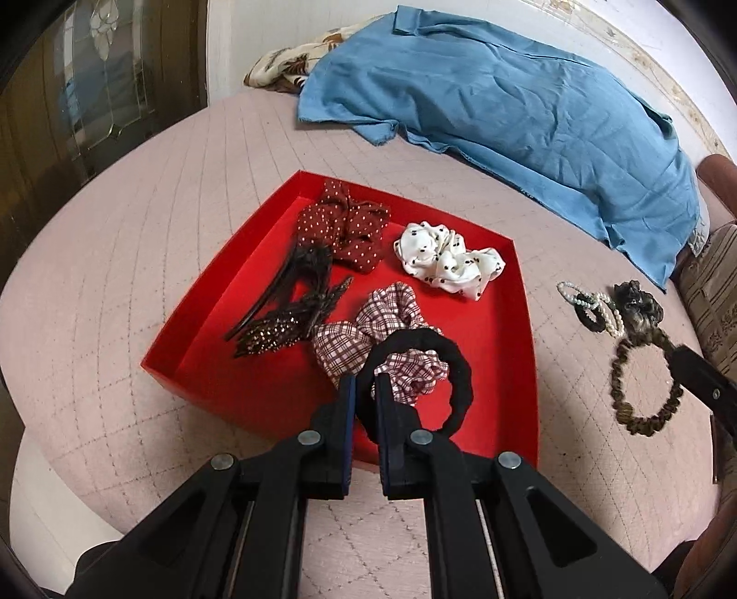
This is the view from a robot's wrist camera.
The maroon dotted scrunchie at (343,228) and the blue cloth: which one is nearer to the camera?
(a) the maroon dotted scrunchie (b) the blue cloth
(a)
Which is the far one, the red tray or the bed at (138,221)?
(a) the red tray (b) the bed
(b)
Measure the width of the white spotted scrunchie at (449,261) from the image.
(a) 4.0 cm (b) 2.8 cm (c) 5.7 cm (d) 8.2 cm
(d)
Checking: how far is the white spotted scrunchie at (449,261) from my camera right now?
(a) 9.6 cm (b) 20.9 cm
(b)
